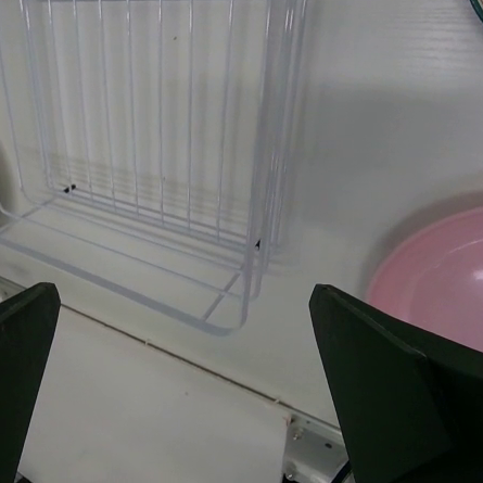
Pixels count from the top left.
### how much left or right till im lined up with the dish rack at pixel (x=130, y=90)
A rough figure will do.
47 millimeters to the left

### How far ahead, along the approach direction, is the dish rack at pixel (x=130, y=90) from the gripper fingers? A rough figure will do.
about 272 millimeters

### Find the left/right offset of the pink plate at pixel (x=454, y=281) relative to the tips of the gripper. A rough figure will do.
189 millimeters to the right

